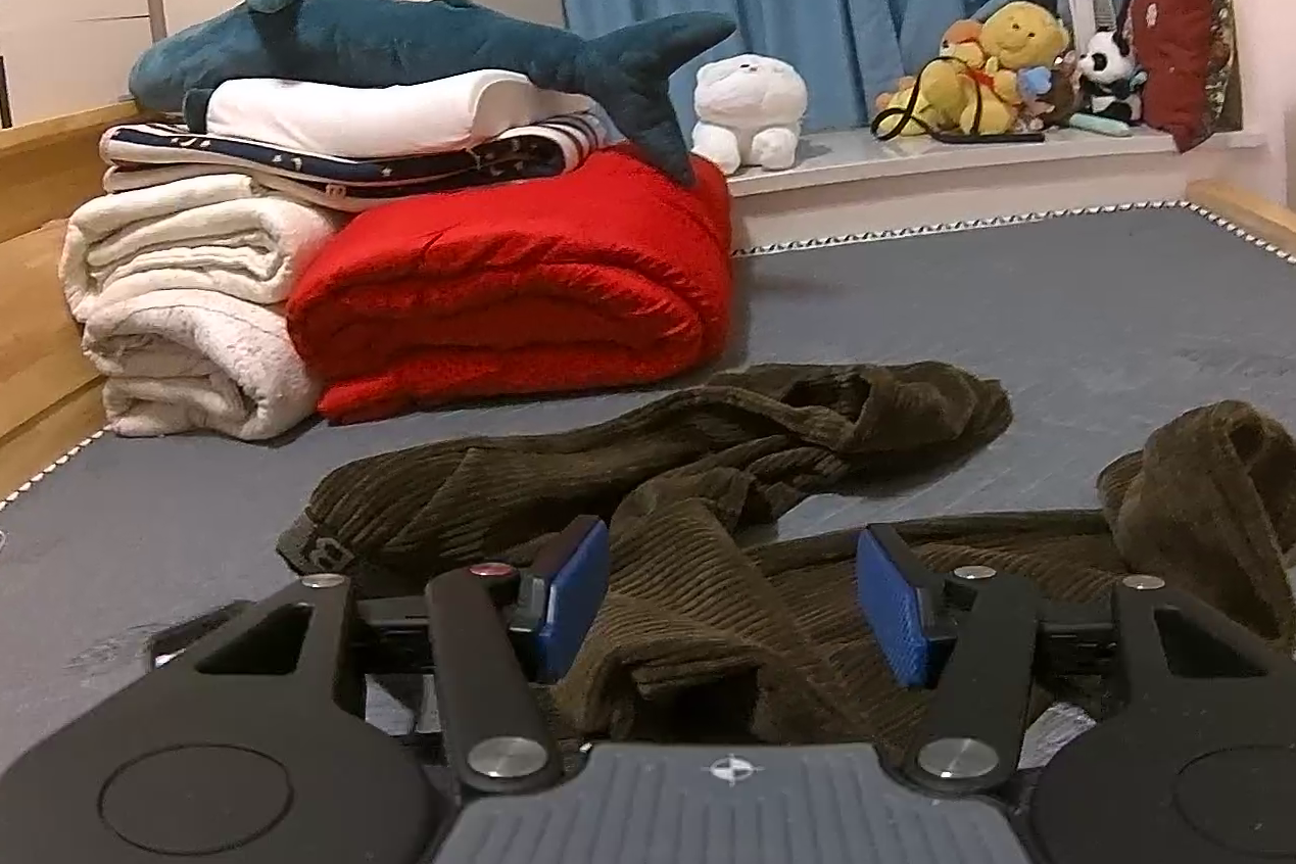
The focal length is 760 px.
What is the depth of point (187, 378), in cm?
100.2
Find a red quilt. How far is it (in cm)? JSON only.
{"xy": [596, 274], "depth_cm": 85.9}
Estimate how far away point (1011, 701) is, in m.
0.065
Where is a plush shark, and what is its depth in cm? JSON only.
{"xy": [295, 29], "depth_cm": 102.1}
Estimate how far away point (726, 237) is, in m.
1.133
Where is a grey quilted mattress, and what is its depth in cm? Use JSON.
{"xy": [1107, 320], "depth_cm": 86.1}
